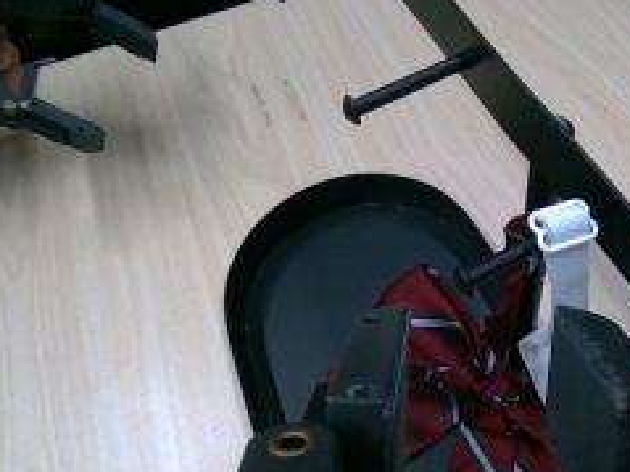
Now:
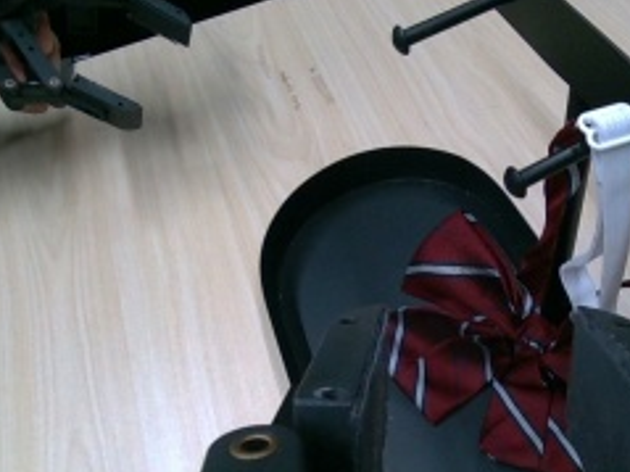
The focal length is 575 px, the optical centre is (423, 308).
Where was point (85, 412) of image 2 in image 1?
[43, 448]
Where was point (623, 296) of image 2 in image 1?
hidden
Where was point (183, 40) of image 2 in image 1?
[149, 56]
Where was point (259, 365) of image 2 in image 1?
[223, 401]
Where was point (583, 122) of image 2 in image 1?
[534, 221]
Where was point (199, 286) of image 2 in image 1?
[163, 314]
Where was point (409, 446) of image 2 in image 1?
out of view
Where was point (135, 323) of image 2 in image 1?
[97, 353]
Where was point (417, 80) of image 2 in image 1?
hidden
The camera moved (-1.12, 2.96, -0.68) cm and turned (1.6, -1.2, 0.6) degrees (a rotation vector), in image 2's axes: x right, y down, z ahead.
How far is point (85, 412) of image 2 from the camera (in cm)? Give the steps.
In image 1: (43, 448)
Lens distortion: small
Without the rotation = (43, 448) rotated by (-1.6, 1.2, -0.6) degrees = (59, 467)
Shift in y = 467 - 412 = 55 px
Pixels from centre = 467 - 308 = 159 px
Depth = (focal length * move down - pixels from centre * move ahead) / shift = (575 * 2.96 - 159 * (-0.68)) / 55 = (1702 - (-108.12)) / 55 = 1810.12 / 55 = 32.9 cm
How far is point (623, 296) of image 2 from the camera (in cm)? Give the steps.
In image 1: hidden, so can't triangulate
Estimated depth: about 33.5 cm
